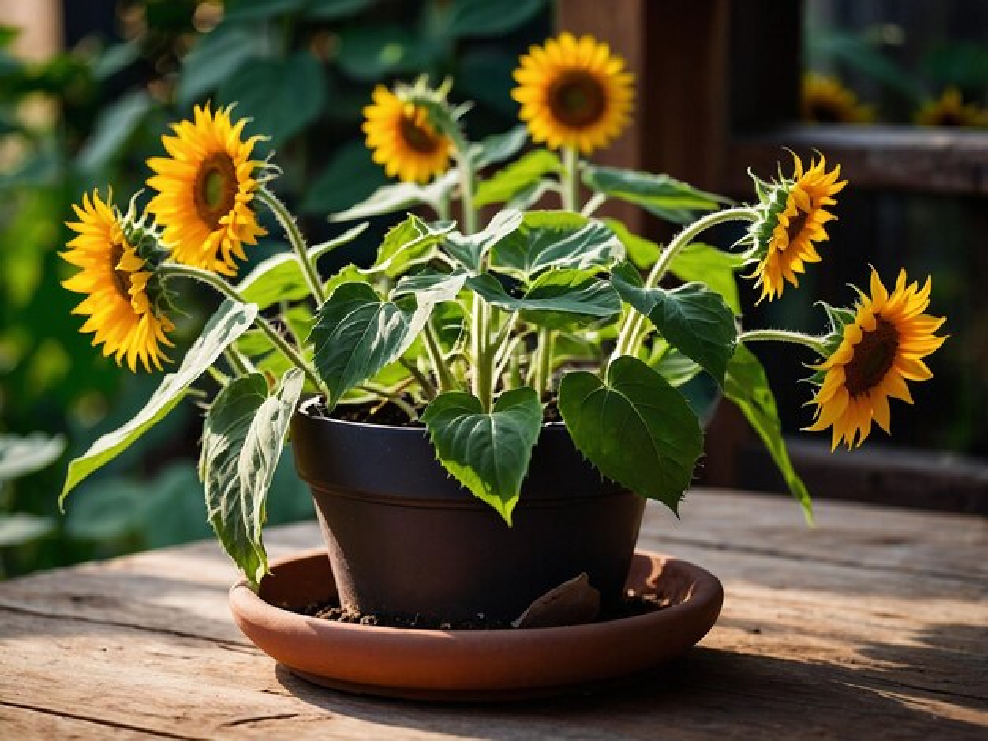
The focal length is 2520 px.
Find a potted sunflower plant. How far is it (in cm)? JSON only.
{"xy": [472, 337], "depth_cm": 165.0}
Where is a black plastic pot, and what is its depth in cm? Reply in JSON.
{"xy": [453, 528], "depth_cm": 160.6}
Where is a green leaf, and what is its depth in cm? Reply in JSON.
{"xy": [245, 462], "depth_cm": 157.7}
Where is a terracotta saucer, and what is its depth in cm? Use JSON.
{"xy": [472, 650], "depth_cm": 157.0}
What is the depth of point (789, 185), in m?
1.558
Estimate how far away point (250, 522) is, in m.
1.566
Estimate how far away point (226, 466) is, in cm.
158.9
